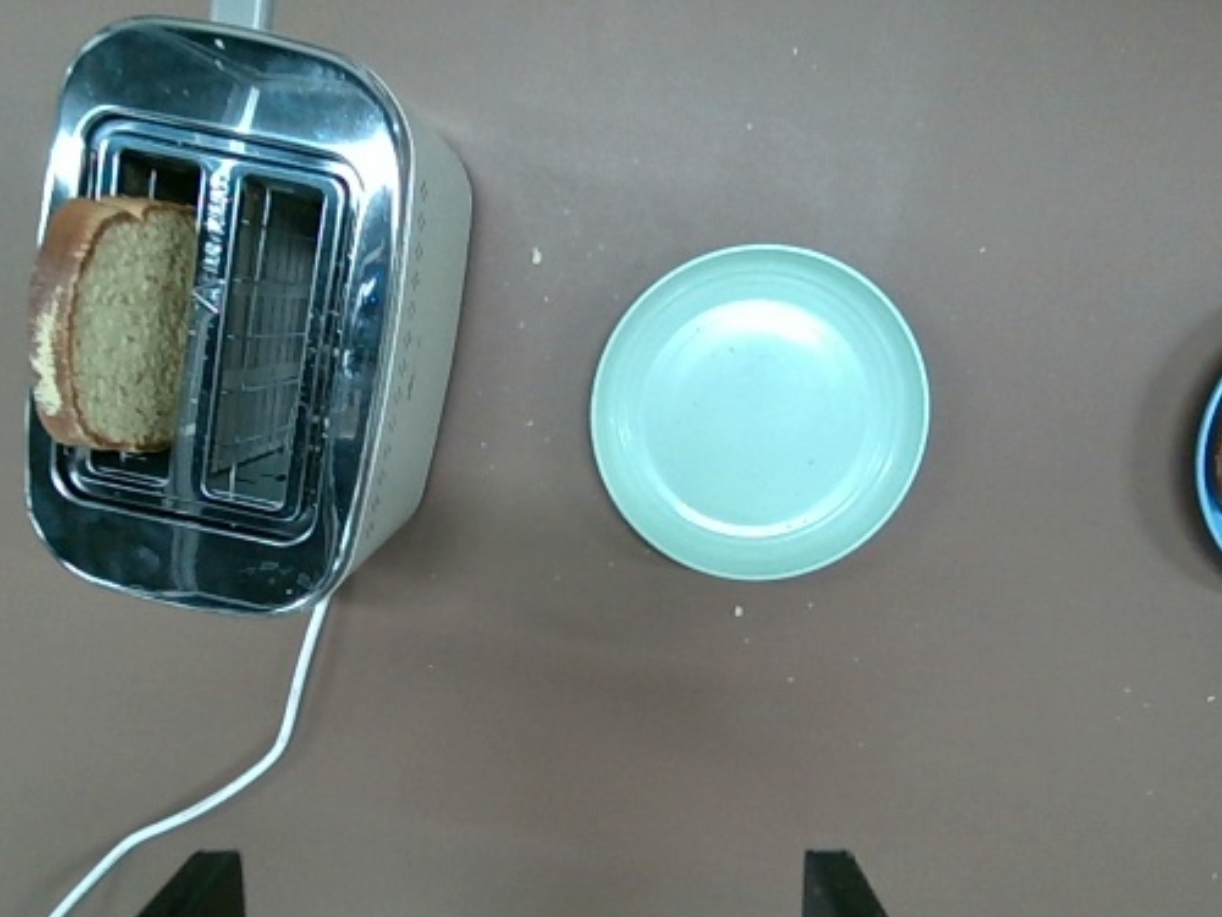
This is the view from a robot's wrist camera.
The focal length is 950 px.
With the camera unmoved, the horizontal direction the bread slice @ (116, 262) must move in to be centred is right.
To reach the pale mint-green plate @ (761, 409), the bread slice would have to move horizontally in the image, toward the right.
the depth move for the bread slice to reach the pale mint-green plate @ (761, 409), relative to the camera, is farther
